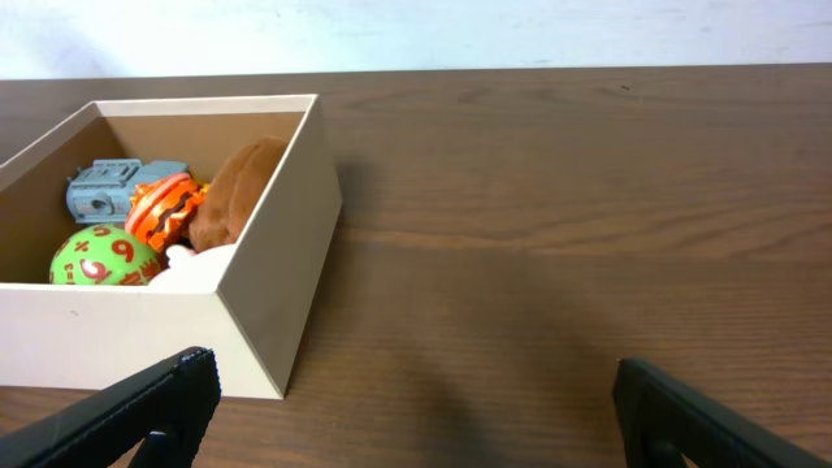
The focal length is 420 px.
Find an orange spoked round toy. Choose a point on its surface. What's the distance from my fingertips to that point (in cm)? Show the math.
Where the fingertips would meet: at (411, 387), depth ≈ 9.5 cm
Orange spoked round toy: at (165, 200), depth ≈ 27.0 cm
Ahead = object depth − fingertip depth = 27.0 − 9.5 = 17.5 cm
Right of the fingertips ≈ -15.9 cm
Down from the fingertips ≈ -5.5 cm
Straight-line distance = √(ahead² + right² + down²) = √(17.5² + (-15.9)² + (-5.5)²) = 24.3 cm
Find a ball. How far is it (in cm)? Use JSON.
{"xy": [102, 258], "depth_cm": 26.6}
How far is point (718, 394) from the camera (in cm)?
23.4
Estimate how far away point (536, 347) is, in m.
0.264
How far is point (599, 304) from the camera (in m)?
0.283
